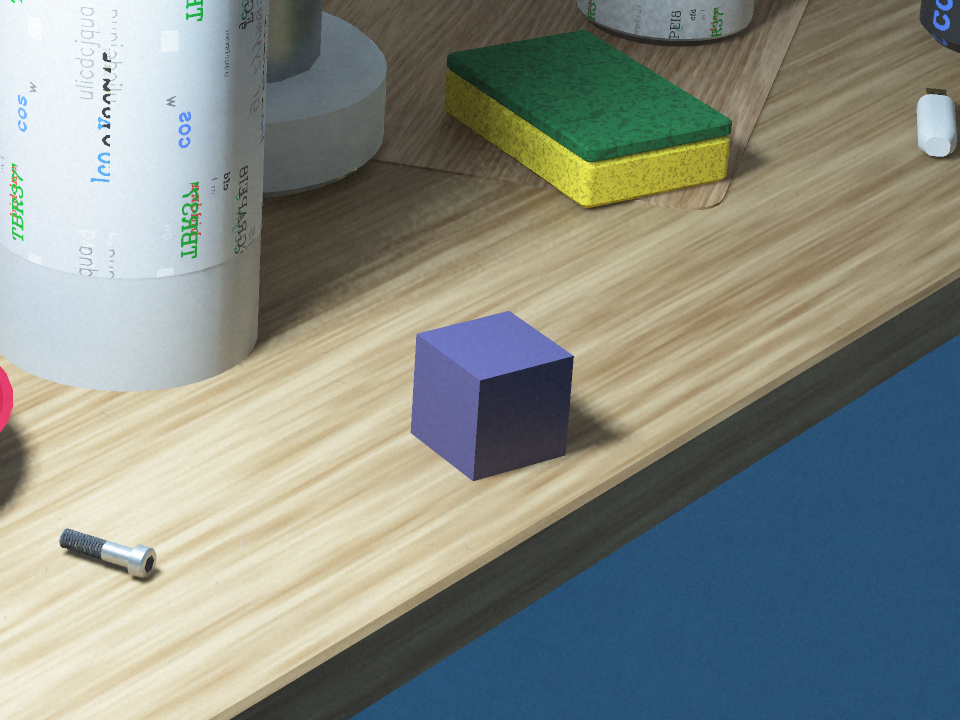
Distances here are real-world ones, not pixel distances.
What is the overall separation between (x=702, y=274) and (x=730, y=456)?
0.100m

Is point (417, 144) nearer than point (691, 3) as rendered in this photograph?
Yes

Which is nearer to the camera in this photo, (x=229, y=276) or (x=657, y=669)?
(x=229, y=276)

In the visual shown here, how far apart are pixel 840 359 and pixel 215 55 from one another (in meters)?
0.247

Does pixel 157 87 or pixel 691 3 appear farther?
pixel 691 3

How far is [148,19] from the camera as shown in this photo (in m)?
0.967

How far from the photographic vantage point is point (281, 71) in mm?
1165

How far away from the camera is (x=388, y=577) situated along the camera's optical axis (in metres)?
0.932

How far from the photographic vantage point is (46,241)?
1.005m

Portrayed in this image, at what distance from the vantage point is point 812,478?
9.672 ft

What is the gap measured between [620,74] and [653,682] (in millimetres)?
1456

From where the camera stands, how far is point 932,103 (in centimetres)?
124.9

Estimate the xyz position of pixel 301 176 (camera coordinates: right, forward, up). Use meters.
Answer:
(-0.064, 1.157, 0.066)

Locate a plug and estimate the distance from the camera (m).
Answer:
(936, 123), 1.231 m

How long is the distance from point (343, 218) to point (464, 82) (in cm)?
10.0

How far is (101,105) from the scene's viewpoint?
97.9 cm

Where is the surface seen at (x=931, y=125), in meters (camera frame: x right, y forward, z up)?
(0.172, 1.230, 0.090)

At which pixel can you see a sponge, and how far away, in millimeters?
(587,118), 1180 millimeters

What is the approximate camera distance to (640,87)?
3.968ft
